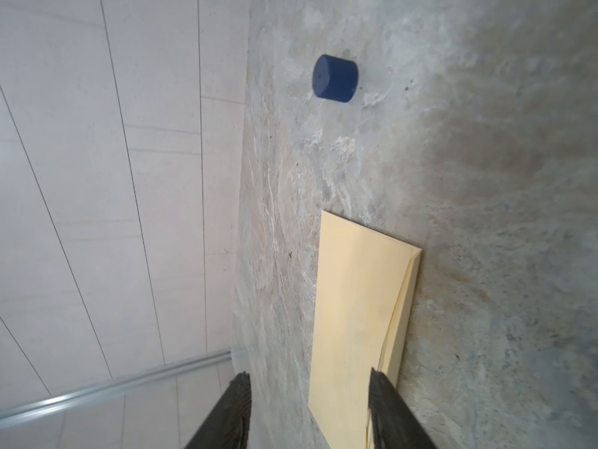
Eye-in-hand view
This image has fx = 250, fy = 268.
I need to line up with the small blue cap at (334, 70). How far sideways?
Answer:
Just about 1.9 centimeters right.
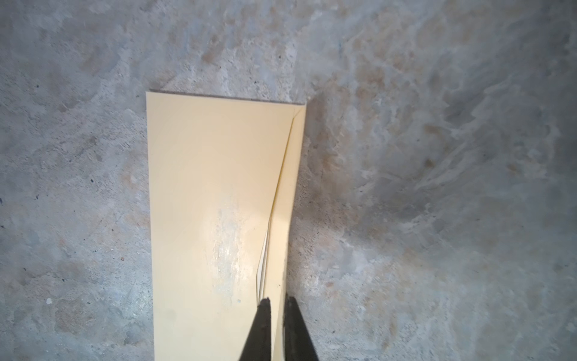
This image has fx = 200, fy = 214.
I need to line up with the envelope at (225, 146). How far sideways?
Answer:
Just about 3.4 centimeters left.
